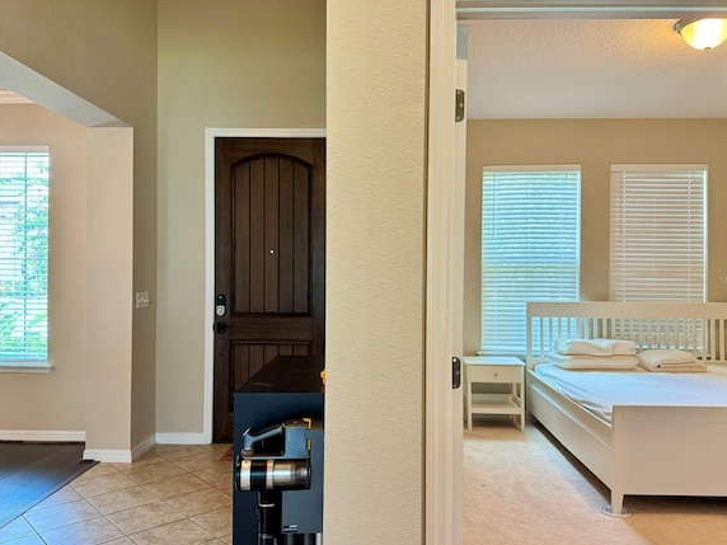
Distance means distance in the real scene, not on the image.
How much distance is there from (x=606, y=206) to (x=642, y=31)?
1918mm

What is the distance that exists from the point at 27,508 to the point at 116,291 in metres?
1.34

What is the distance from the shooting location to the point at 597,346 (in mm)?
4139

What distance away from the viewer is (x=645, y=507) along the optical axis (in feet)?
9.13

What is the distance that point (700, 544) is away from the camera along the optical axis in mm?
2377

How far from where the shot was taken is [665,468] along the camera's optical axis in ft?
8.81

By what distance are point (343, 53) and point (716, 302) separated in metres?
4.75

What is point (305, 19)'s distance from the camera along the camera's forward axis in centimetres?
363

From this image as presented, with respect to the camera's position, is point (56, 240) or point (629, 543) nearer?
point (629, 543)

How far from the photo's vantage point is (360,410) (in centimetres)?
118

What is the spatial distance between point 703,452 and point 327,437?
2535 millimetres

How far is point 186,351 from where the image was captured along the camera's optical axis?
3.67 meters

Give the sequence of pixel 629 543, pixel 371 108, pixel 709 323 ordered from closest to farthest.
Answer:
pixel 371 108, pixel 629 543, pixel 709 323

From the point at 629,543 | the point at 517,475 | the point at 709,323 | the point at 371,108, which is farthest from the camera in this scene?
the point at 709,323

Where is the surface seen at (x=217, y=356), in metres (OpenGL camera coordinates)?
(-1.11, -0.64, -3.70)

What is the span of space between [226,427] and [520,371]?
246 centimetres

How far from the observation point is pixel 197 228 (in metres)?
3.68

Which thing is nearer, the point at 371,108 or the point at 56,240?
the point at 371,108

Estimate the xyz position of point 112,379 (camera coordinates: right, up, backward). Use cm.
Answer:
(-169, -72, -326)

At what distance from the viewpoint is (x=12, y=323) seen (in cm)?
375

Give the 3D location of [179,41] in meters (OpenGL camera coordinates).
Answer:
(-1.37, 1.72, -3.65)

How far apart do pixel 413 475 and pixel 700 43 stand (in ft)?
9.55
